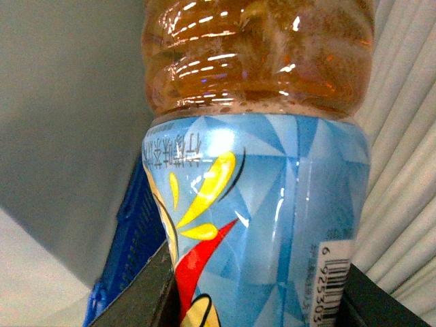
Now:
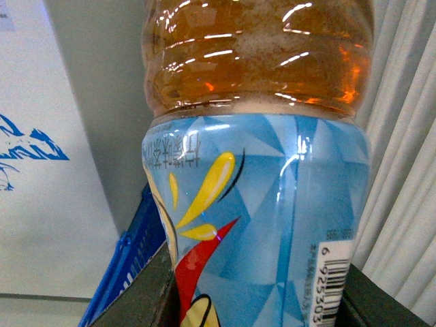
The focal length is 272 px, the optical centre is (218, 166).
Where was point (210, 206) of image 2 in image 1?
moved
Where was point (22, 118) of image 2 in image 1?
out of view
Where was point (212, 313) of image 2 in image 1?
moved
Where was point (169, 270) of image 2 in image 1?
on the gripper
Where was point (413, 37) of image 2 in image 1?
out of view
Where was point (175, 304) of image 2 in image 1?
on the gripper
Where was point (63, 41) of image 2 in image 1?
out of view
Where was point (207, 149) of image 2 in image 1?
moved
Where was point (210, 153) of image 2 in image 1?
moved
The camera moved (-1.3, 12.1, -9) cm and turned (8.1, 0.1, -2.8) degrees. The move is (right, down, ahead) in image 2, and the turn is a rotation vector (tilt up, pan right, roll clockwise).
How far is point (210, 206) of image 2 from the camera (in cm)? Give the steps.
Match in image 1: it moved, so can't triangulate
Depth ≈ 6.3 cm
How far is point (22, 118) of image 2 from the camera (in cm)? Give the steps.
Match in image 1: out of view, so can't triangulate
Depth ≈ 34.0 cm
